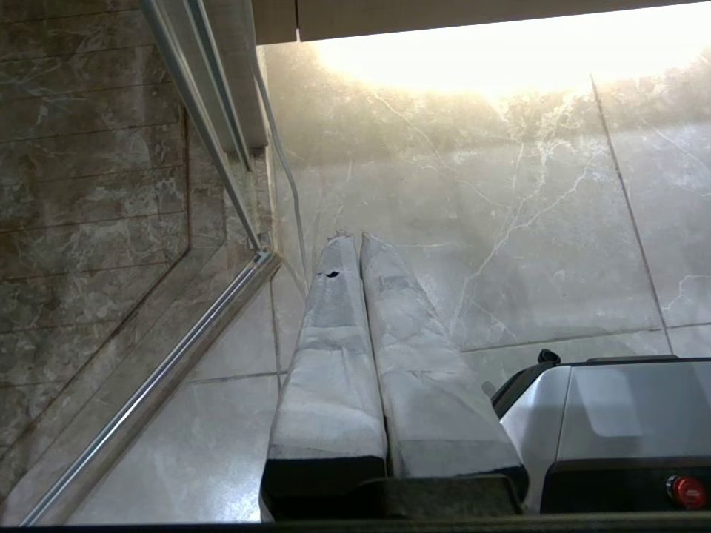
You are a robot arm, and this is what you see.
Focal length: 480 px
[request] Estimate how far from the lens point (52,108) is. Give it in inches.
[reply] 30.4 inches.
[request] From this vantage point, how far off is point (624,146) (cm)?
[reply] About 83.5 centimeters.
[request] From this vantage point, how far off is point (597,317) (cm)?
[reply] About 75.2 centimeters.
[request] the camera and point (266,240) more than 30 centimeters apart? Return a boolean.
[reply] true
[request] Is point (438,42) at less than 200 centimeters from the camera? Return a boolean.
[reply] true
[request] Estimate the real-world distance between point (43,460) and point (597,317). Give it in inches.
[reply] ~32.1 inches
